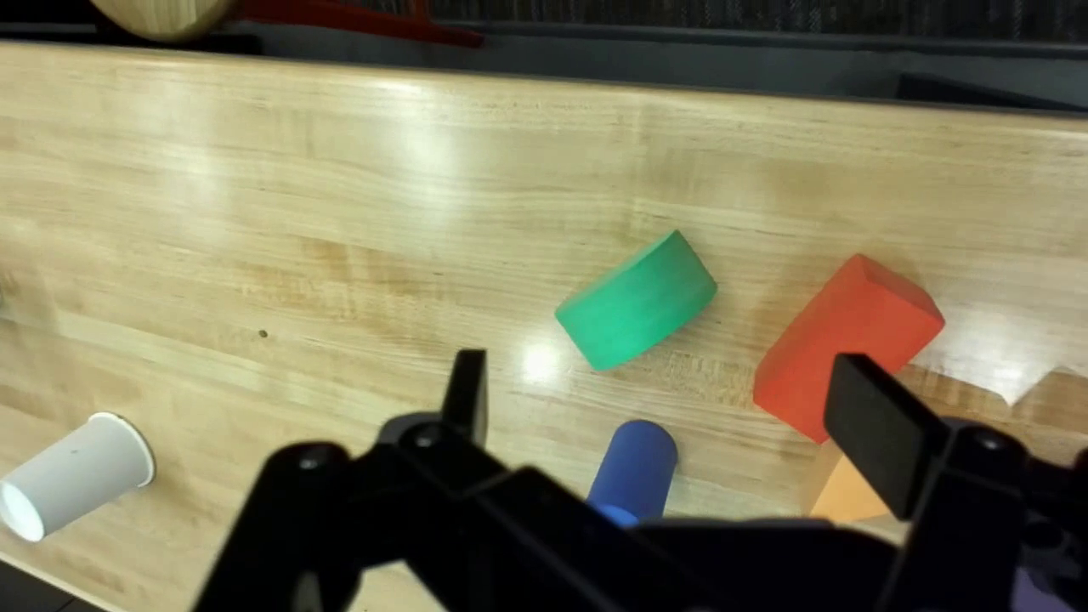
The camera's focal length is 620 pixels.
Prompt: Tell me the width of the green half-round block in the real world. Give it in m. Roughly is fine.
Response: Roughly 0.04 m.

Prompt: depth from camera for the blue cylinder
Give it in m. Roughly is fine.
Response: Roughly 0.32 m.

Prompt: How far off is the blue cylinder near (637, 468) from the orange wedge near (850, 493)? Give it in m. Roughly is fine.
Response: Roughly 0.10 m.

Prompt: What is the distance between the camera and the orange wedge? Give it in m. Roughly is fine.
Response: Roughly 0.28 m.

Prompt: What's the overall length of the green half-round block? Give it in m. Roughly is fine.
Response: Roughly 0.08 m.

